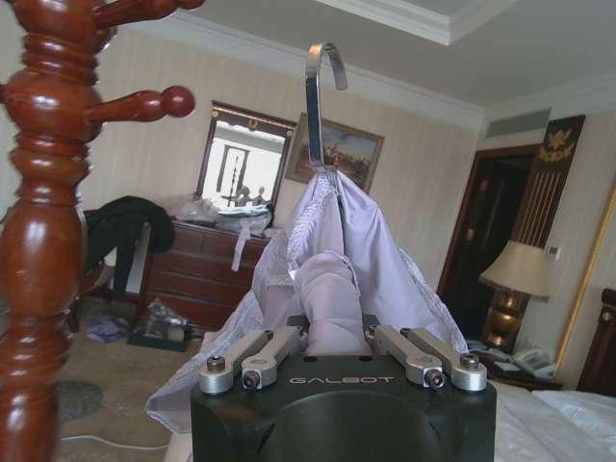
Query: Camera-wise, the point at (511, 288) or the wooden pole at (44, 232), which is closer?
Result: The wooden pole at (44, 232).
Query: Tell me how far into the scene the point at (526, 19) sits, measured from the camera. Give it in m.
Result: It's 2.062m away.
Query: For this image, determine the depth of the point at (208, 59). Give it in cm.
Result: About 322.9cm from the camera.
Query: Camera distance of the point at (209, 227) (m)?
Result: That's 3.012m.
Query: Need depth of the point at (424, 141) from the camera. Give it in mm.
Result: Somewhere near 3663mm.
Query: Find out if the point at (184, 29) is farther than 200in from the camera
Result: No.
